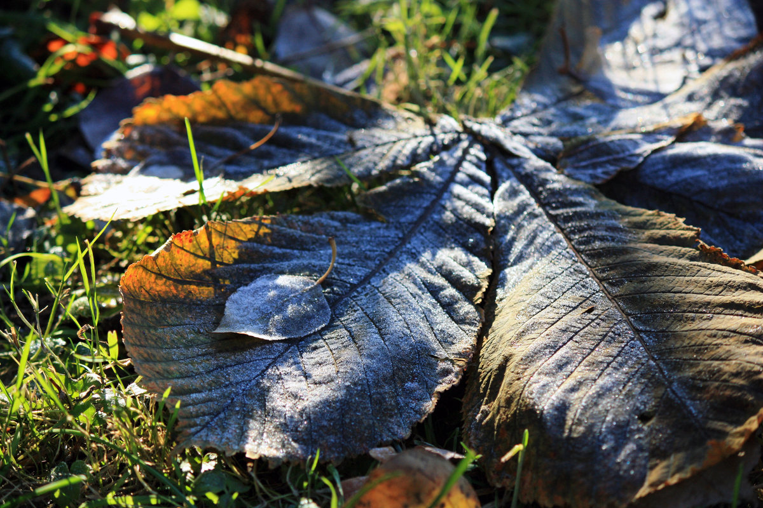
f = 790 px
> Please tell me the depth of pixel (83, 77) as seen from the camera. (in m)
0.317 m.
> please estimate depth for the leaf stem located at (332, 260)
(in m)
0.195 m.
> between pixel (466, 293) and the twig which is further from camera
The twig.
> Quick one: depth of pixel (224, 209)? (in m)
0.235 m.
